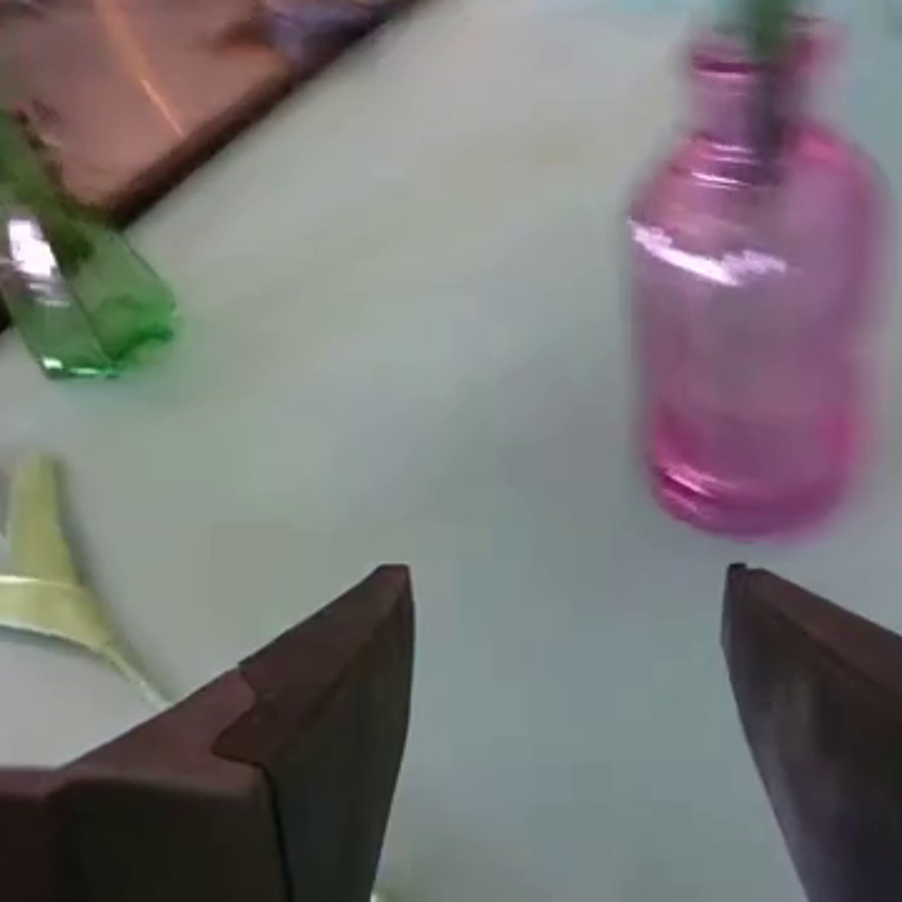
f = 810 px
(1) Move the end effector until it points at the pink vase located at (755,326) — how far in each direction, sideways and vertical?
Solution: 49 mm to the right and 20 mm up.
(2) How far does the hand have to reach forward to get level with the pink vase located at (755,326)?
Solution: ~90 mm.
